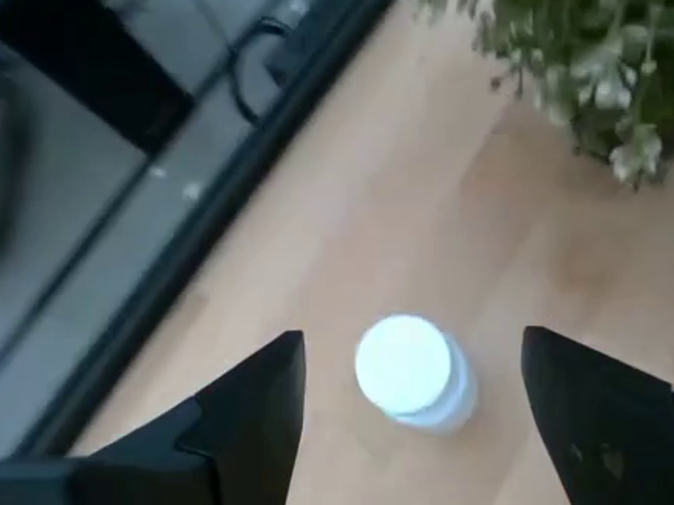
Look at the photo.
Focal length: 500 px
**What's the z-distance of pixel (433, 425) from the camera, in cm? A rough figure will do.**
20

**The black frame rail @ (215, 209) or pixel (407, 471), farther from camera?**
black frame rail @ (215, 209)

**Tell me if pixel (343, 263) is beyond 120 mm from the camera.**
yes

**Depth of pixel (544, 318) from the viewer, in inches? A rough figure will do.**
9

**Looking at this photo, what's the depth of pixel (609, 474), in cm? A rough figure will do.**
7

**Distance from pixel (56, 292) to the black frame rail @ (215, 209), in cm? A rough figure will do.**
129

